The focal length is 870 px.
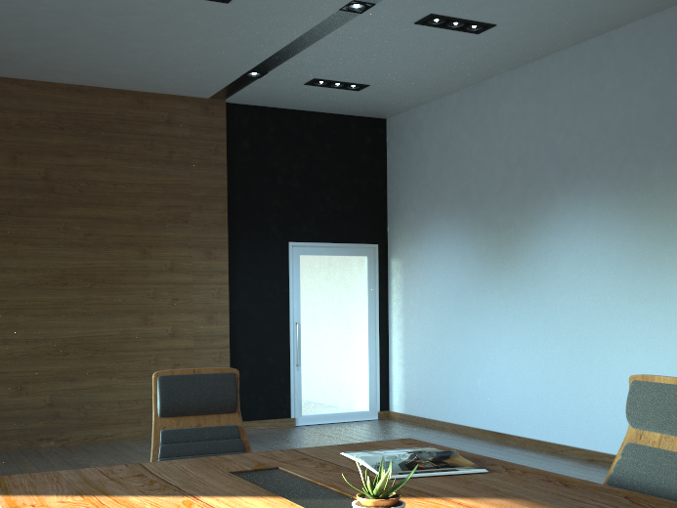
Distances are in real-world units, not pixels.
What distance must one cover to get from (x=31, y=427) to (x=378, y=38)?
16.6 feet

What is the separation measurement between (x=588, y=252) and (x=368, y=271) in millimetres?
3471

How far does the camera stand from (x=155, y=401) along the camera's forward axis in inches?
148

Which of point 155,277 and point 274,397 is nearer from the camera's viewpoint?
point 155,277

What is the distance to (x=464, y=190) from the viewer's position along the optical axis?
9.39m

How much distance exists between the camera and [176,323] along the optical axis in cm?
937

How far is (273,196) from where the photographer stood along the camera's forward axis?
1011 cm

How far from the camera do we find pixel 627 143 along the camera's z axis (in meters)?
7.35

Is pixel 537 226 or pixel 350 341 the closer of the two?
pixel 537 226

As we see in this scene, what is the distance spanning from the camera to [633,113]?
731 cm

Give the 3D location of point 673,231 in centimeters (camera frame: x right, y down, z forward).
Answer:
(264, -18, 688)

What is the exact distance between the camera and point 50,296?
879 cm

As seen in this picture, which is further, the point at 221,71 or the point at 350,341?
the point at 350,341

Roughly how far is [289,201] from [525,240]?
2984mm

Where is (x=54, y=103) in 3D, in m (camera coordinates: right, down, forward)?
(-2.89, -1.52, 8.94)

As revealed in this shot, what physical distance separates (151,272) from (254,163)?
1.77 m

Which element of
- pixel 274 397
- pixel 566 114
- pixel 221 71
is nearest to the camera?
pixel 566 114

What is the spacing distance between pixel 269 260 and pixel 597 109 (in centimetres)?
407

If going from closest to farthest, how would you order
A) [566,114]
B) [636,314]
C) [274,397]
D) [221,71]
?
[636,314], [566,114], [221,71], [274,397]

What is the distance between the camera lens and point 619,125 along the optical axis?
24.4ft

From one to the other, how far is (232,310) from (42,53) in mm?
3373

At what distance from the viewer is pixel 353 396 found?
10465mm

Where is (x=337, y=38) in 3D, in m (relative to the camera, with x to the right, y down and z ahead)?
(-0.01, -1.85, 7.68)
